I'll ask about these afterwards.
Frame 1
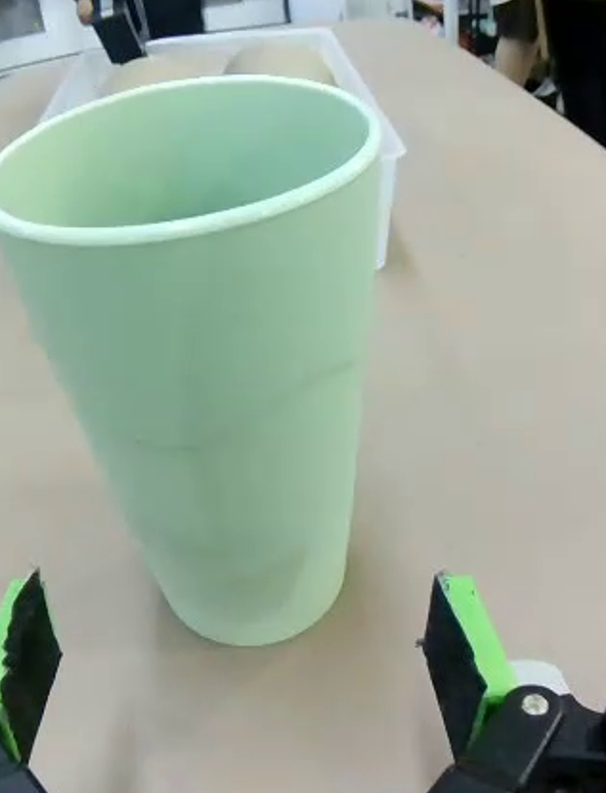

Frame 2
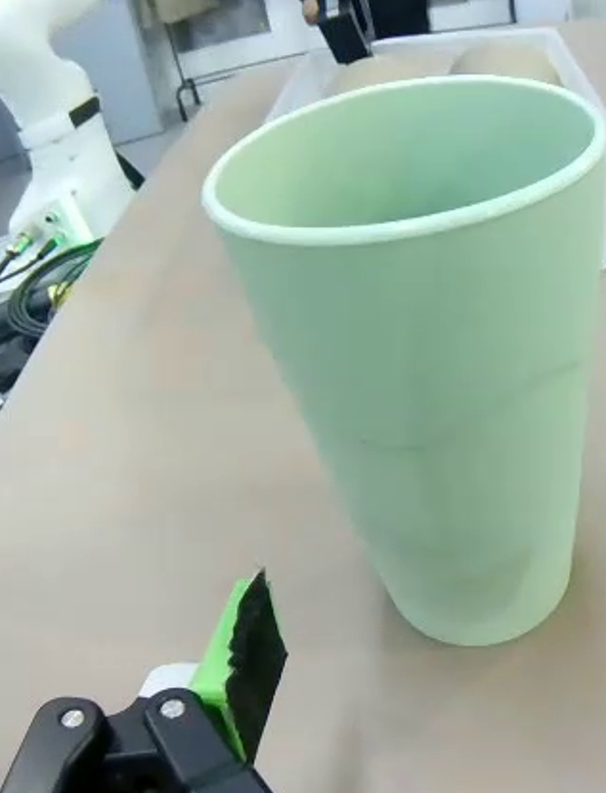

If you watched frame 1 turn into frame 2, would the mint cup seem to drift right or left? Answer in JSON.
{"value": "right"}

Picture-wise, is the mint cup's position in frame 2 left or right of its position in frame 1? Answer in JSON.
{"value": "right"}

